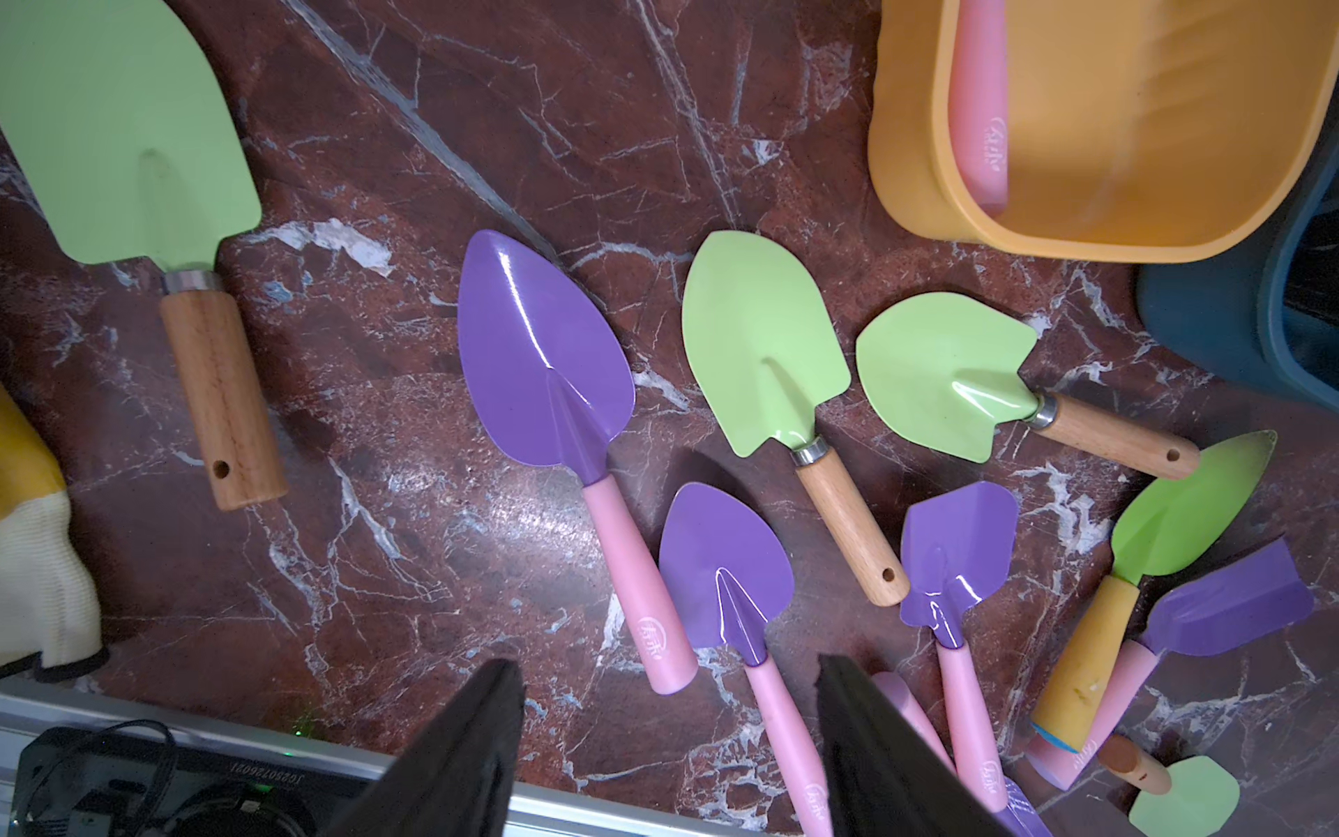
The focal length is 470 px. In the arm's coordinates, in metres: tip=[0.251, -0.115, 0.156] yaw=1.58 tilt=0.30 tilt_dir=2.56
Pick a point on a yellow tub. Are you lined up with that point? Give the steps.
Yellow tub: pixel (1169, 100)
Where the gripper would land: (618, 454)
Error right in the picture ≈ 0.259 m
Error up in the picture ≈ 0.154 m
Picture right, in the arm's axes = (cos(yaw), sin(yaw)) = (cos(1.58), sin(1.58)) = (-0.009, 1.000)
Picture up, in the arm's axes = (-sin(yaw), cos(yaw)) = (-1.000, -0.009)
Move = error right · picture right + error up · picture up = 0.259 · (-0.009, 1.000) + 0.154 · (-1.000, -0.009) = (-0.156, 0.258) m
Target = tip + move = (0.251, -0.115) + (-0.156, 0.258) = (0.095, 0.143) m
Length of the move = √((-0.156)² + 0.258²) = 0.301 m
Lined up (within 0.02 m)? 0.301 ≥ 0.02, so no
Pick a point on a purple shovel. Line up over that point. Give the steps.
Purple shovel: pixel (541, 353)
Where the gripper would land: (618, 454)
Error right in the picture ≈ -0.034 m
Error up in the picture ≈ 0.049 m
Picture right, in the arm's axes = (cos(yaw), sin(yaw)) = (cos(1.58), sin(1.58)) = (-0.009, 1.000)
Picture up, in the arm's axes = (-sin(yaw), cos(yaw)) = (-1.000, -0.009)
Move = error right · picture right + error up · picture up = -0.034 · (-0.009, 1.000) + 0.049 · (-1.000, -0.009) = (-0.049, -0.034) m
Target = tip + move = (0.251, -0.115) + (-0.049, -0.034) = (0.202, -0.149) m
Length of the move = √((-0.049)² + (-0.034)²) = 0.060 m
Lined up before the move (within 0.02 m)? 0.060 ≥ 0.02, so no
